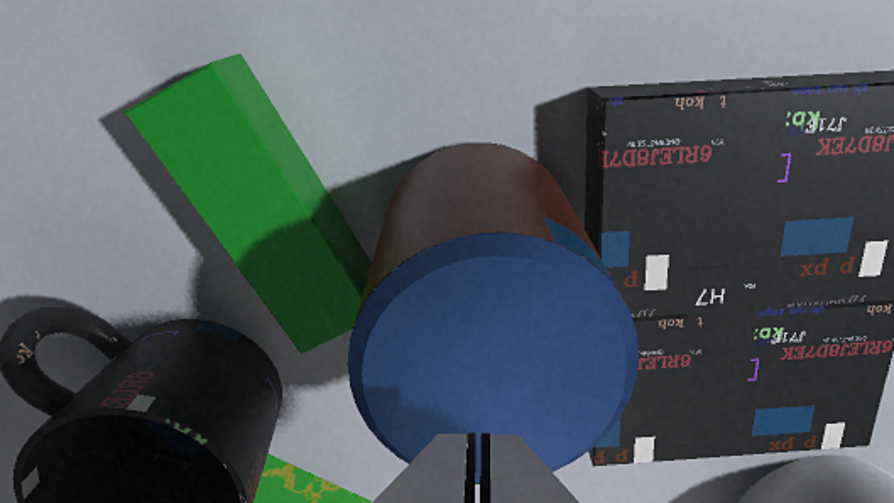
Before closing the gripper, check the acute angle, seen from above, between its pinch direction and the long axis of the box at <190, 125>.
62°
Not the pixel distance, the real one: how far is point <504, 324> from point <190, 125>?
5.0 in
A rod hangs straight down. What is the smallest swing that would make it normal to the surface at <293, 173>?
89°
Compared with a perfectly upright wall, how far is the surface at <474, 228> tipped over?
2°
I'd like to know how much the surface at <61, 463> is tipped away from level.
87°
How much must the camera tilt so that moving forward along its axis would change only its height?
21°
